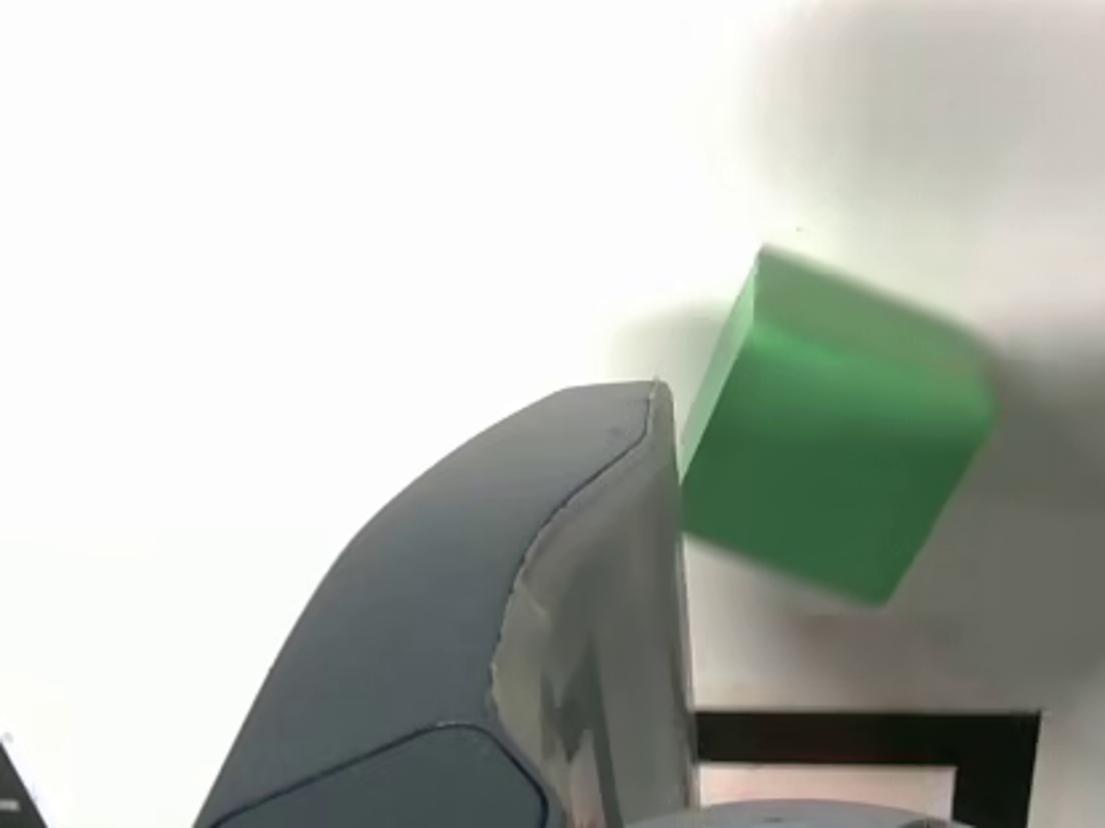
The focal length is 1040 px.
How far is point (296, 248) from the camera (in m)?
0.20
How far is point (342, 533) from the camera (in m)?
0.23
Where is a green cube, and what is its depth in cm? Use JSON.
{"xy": [834, 424], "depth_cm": 15.8}
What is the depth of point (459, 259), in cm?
19.5
